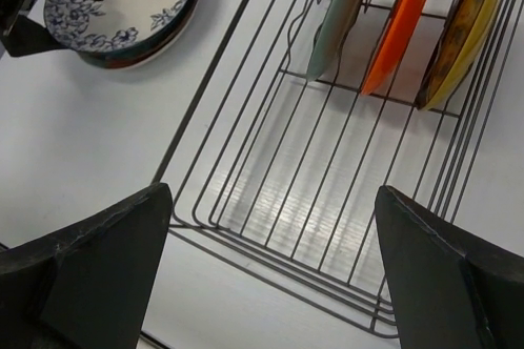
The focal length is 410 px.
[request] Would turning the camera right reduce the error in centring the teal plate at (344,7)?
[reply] Yes.
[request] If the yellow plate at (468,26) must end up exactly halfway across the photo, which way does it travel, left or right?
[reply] Left.
